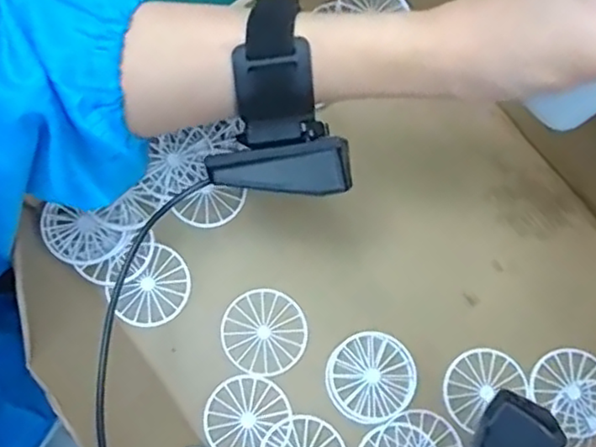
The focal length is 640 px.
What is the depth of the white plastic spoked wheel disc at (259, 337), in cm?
38.8
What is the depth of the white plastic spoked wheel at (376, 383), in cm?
38.0
